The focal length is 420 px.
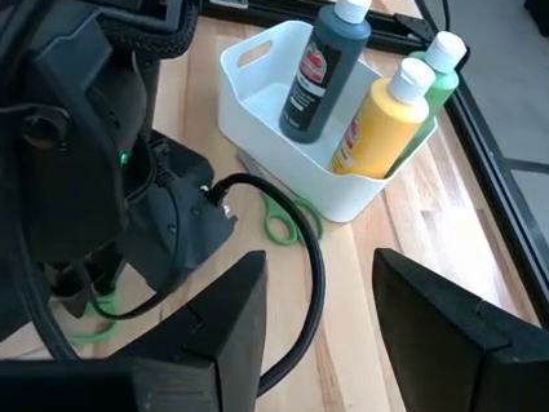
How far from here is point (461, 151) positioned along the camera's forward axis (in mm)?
536

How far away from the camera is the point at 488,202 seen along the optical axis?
49.1 centimetres

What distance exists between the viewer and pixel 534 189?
198.1 centimetres

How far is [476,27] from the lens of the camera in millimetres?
2819

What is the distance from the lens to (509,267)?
1.445ft

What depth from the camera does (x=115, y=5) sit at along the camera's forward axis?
0.494 feet

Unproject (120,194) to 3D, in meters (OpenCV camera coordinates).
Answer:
(-0.050, -0.004, 0.138)

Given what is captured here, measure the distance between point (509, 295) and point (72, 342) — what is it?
399mm

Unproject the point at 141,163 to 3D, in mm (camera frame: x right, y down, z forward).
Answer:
(-66, -21, 213)

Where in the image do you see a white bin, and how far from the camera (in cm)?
(265, 94), 48.6 cm

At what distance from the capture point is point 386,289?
3.96 inches

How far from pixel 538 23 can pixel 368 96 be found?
359.9cm

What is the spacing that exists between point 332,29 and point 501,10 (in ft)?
11.40

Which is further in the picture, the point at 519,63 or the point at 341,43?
the point at 519,63

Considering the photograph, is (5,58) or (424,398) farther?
(5,58)

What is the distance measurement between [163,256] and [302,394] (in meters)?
0.17

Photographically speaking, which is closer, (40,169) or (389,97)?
(40,169)

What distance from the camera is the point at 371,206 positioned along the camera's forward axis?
1.446 feet
